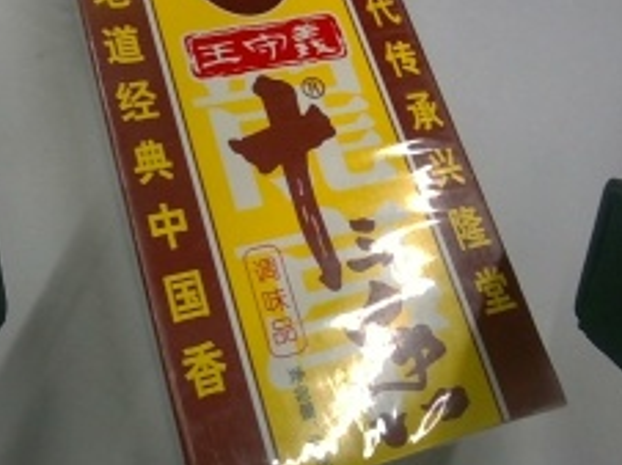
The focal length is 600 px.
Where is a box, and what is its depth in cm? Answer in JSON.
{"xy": [353, 350], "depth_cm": 8.7}
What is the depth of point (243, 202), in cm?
9.2
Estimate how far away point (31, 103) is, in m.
0.117
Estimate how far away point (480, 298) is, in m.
0.093
